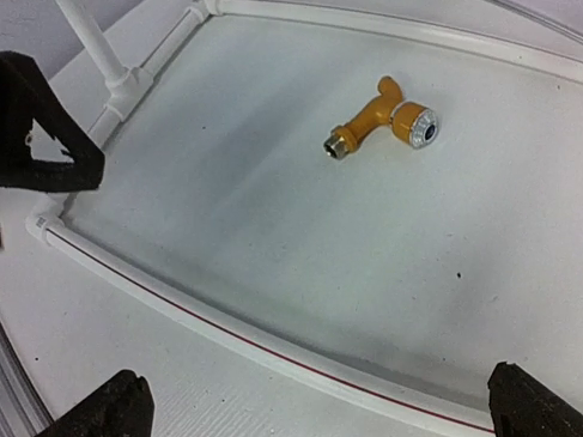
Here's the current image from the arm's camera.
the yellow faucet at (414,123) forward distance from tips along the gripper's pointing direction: 11.5 inches.
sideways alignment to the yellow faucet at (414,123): 3.5 inches to the right.
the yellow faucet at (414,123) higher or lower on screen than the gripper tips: Higher.
